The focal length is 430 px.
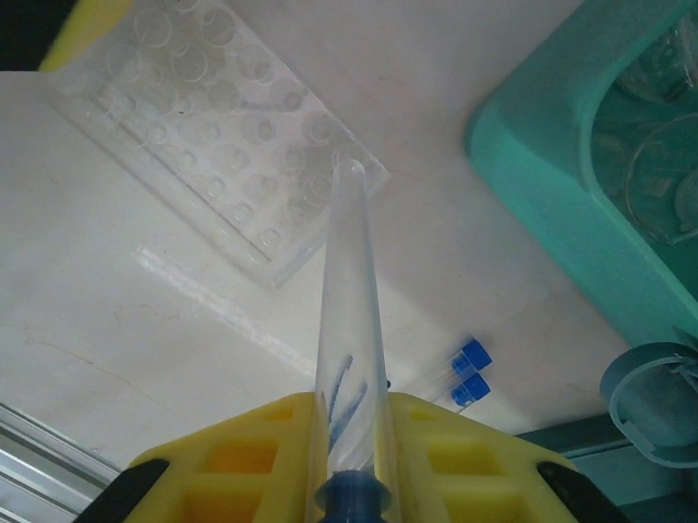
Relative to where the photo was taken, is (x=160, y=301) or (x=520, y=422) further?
(x=520, y=422)

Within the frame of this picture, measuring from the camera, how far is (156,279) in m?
0.236

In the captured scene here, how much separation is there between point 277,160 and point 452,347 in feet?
0.474

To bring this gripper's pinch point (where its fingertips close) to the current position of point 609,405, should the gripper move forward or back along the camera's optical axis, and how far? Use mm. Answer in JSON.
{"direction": "forward", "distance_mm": 47}

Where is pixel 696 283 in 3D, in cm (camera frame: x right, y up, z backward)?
(19.9, -1.3, -24.2)

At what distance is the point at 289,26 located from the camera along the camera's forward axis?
20.4cm

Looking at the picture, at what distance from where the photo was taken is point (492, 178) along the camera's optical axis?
0.203 metres

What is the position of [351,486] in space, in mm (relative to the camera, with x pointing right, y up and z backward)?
(1, -31, -58)

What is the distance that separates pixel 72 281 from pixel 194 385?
0.295 ft

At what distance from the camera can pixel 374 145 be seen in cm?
22.0

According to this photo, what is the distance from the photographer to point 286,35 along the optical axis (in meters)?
0.205

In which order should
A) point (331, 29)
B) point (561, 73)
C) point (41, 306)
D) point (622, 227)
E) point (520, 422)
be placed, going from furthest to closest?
1. point (520, 422)
2. point (41, 306)
3. point (331, 29)
4. point (561, 73)
5. point (622, 227)

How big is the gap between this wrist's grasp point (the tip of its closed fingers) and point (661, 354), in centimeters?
10.6

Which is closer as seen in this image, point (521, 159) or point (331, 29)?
point (521, 159)

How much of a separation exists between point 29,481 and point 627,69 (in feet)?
1.372

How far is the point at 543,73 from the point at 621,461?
252mm

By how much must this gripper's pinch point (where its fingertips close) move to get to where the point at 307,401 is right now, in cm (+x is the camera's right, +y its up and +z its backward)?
(-0.9, 0.6, 0.9)

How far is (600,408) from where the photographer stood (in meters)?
0.265

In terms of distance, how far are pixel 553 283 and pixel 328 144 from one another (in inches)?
5.81

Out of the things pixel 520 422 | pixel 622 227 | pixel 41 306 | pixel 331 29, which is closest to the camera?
pixel 622 227

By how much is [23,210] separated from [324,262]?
162 millimetres

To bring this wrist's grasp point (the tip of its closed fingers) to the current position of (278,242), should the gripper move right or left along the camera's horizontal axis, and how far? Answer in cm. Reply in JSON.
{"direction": "left", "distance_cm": 3.8}

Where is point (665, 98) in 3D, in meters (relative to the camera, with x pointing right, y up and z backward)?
(0.161, 0.082, -0.214)

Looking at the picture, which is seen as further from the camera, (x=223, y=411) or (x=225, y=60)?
(x=223, y=411)

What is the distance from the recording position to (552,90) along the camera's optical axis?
13.5cm

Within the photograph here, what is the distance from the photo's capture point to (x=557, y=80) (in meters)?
0.135

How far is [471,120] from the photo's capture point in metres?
0.217
